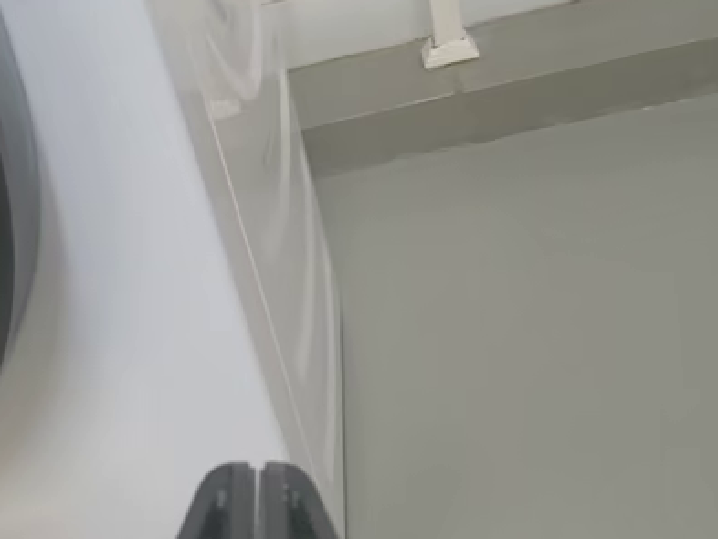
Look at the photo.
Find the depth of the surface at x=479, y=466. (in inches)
approximately 27.6 in
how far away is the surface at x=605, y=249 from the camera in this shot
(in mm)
approximately 924 mm
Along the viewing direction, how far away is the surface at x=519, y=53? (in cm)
approximately 119.7 cm
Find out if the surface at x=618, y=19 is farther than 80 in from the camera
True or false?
false
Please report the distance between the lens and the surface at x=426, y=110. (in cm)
approximately 114.4 cm
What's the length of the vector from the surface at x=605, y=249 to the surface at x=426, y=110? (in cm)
approximately 32.4 cm
